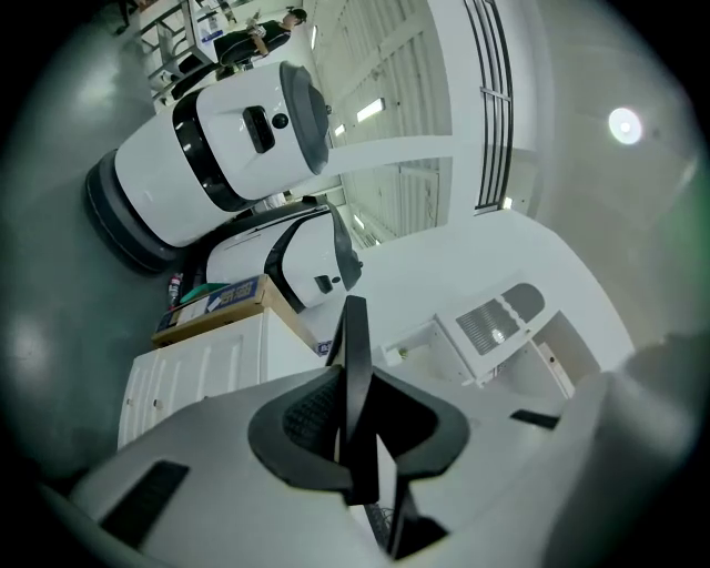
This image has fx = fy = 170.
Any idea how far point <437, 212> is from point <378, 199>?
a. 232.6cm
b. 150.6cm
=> a.
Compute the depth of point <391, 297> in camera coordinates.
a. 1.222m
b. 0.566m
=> a.
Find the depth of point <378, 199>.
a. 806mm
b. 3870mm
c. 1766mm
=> b.
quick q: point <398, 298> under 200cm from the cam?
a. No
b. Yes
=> b.
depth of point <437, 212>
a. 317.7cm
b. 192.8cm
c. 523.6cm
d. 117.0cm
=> b.
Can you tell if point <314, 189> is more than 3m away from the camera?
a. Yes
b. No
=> a.
